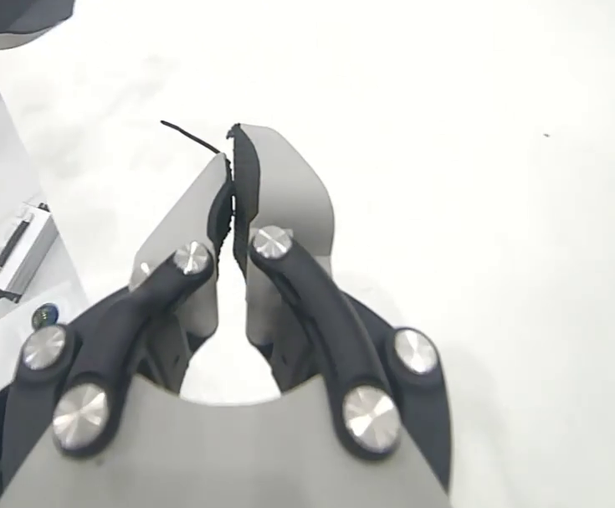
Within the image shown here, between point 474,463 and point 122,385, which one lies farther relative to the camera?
point 474,463

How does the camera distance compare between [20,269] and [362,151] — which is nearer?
[362,151]

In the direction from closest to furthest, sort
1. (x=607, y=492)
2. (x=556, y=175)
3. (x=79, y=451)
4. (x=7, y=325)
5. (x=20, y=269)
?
1. (x=79, y=451)
2. (x=607, y=492)
3. (x=556, y=175)
4. (x=7, y=325)
5. (x=20, y=269)

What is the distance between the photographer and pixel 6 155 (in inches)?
47.53

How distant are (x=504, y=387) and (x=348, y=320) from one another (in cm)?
23.0

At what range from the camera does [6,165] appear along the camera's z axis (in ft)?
3.93

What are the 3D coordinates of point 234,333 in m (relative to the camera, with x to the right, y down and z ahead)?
(-0.053, 0.052, 0.286)

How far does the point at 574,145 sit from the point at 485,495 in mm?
231

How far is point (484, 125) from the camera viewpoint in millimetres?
310

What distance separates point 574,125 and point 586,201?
0.195 ft

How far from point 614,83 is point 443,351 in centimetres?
24.1

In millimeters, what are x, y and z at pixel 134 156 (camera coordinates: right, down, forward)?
(-165, -94, 333)

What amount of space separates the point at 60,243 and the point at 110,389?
4.183ft

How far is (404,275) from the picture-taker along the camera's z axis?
28.9cm

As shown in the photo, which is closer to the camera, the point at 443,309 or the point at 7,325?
the point at 443,309

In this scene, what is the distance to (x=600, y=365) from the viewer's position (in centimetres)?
27.0

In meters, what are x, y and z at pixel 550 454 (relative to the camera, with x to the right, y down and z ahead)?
(0.125, 0.100, 0.262)

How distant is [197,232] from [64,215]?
1.019 feet

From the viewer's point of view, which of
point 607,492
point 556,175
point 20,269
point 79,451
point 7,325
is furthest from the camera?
point 20,269

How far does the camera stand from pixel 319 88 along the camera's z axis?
334mm

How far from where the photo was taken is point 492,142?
307 millimetres

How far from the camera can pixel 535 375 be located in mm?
271

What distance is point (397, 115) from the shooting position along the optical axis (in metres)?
0.32
